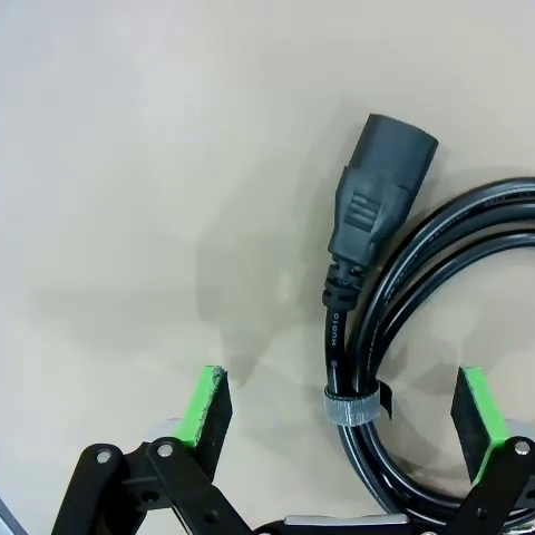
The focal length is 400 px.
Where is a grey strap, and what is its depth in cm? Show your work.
Location: (344, 411)
Edges: (324, 408), (379, 405)
Apparent size = √((379 - 324)² + (408 - 405)²) = 55 px
True size ≈ 1.8 cm
Distance from the camera = focal length × true size / apparent size = 400 × 1.8 / 55 = 13.1 cm
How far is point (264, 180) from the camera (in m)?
0.131
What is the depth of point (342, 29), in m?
0.115
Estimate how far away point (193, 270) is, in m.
0.142
